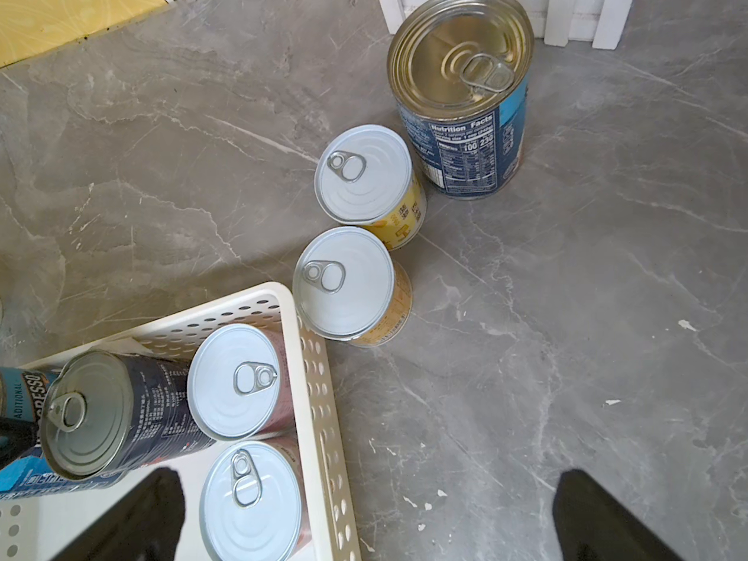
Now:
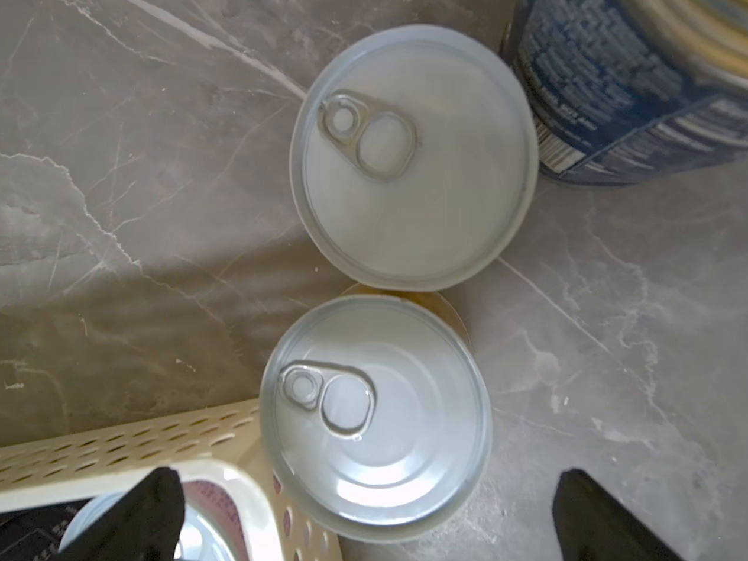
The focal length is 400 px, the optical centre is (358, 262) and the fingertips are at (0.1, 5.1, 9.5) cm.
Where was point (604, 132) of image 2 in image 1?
[435, 154]
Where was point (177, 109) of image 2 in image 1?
[268, 181]
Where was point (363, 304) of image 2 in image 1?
[340, 231]
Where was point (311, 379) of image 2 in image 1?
[317, 267]
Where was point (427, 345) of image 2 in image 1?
[368, 248]
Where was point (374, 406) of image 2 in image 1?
[344, 278]
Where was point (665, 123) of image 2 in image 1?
[438, 141]
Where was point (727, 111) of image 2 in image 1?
[438, 129]
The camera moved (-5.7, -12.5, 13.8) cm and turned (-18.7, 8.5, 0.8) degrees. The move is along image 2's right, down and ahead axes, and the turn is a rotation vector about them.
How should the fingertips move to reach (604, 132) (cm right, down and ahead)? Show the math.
Match in image 1: (435, 154)
Lens distortion: small
Corrected for the turn = (435, 154) rotated by (18.7, -8.5, -0.8) degrees = (379, -3)
Shift in x = 379 - 604 = -225 px
Pixels from centre = 379 - 358 = 21 px
Depth = (focal length * move right - pixels from centre * move ahead) / shift = (400 * (-5.7) - 21 * 13.8) / (-225) = (-2280 - 289.8) / (-225) = -2569.8 / (-225) = 11.4 cm
Right of the camera ≈ 7.0 cm
Down from the camera ≈ -3.5 cm
Offset = (right, down, depth) - fingertips = (7.0, -3.5, 11.4) - (0.1, 5.1, 9.5) = (6.9, -8.6, 1.9) cm
Between the fingers? no
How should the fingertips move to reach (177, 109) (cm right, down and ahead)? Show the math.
Match in image 1: (268, 181)
Lens distortion: small
Corrected for the turn = (268, 181) rotated by (18.7, -8.5, -0.8) degrees = (183, 23)
Shift in y = 23 - 109 = -86 px
Pixels from centre = 23 - 262 = -239 px
Depth = (focal length * move down - pixels from centre * move ahead) / shift = (400 * (-12.5) - (-239) * 13.8) / (-86) = (-5000 - (-3298.2)) / (-86) = -1701.8 / (-86) = 19.8 cm
Right of the camera ≈ -9.0 cm
Down from the camera ≈ -7.1 cm
Offset = (right, down, depth) - fingertips = (-9.0, -7.1, 19.8) - (0.1, 5.1, 9.5) = (-9.1, -12.2, 10.3) cm
Between the fingers? no
